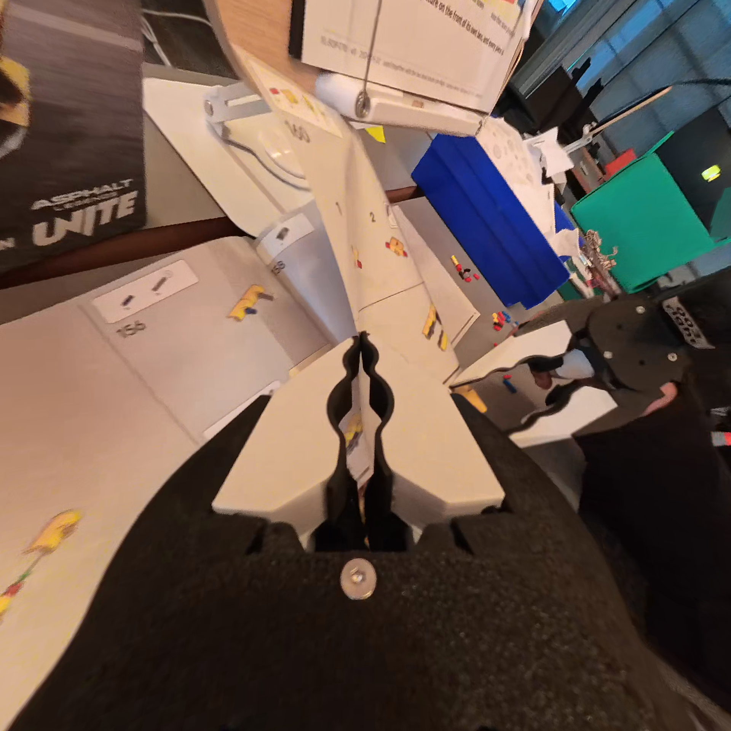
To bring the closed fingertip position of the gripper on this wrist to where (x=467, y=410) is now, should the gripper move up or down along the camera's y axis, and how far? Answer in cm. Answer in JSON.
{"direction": "down", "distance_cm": 2.8}

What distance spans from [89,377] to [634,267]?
5.028 feet

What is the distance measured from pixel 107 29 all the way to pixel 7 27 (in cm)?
3.3

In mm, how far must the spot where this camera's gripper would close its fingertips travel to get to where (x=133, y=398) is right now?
131

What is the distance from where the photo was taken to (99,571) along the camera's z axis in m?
0.138

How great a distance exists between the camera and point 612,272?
1167 millimetres

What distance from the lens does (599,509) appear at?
39.5cm

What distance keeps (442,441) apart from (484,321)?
40.5cm

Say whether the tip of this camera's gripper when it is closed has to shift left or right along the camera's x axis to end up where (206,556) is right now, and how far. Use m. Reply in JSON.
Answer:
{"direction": "left", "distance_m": 0.029}

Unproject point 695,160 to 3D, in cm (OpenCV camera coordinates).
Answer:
(487.6, -303.1, 453.3)

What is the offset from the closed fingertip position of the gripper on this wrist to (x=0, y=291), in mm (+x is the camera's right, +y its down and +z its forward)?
(-187, -23, 5)

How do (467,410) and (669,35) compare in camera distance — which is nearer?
(467,410)

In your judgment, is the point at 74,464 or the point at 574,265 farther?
the point at 574,265

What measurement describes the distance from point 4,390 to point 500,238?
0.521m

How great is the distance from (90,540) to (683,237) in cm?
157.8

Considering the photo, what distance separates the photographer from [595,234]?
43.01 inches

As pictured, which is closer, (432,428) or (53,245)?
(432,428)

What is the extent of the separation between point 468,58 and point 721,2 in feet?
26.681

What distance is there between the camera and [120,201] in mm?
179

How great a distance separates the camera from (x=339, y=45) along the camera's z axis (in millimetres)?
154

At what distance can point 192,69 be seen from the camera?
1.232 meters

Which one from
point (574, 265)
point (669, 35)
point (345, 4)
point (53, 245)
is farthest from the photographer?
point (669, 35)

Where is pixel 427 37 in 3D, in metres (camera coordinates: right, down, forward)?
(0.040, -0.209, 0.195)

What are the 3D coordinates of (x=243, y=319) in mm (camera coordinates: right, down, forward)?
(-80, -30, 199)

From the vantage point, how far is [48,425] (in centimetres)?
14.6

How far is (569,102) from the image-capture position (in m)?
2.820

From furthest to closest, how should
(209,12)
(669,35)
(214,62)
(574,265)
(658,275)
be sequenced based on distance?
(669,35) > (214,62) > (658,275) > (574,265) > (209,12)
